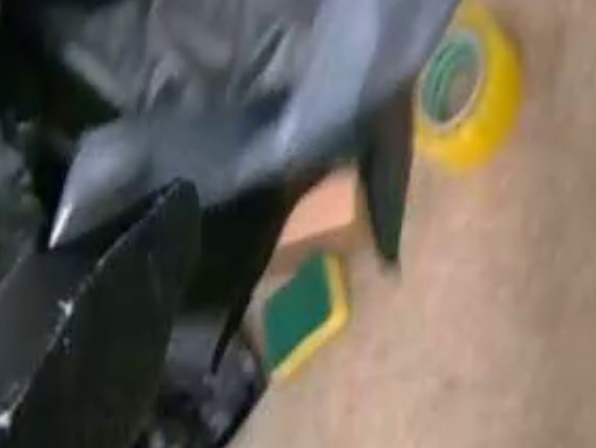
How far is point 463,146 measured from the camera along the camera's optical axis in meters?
0.659

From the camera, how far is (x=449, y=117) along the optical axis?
708 millimetres

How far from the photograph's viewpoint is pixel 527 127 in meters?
0.637

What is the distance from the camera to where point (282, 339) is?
0.797m

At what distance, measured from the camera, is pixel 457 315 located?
648 mm

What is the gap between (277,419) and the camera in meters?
0.795

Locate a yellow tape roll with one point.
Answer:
(470, 79)

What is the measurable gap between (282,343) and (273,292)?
0.050 m

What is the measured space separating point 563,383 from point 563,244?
0.094m

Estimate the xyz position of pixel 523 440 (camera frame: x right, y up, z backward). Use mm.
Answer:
(191, -137, -559)

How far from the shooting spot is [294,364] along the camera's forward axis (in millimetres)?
789

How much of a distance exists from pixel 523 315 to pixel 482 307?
4.6cm

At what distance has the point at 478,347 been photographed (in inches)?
24.33

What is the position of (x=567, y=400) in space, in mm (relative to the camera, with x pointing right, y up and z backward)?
(222, -109, -537)
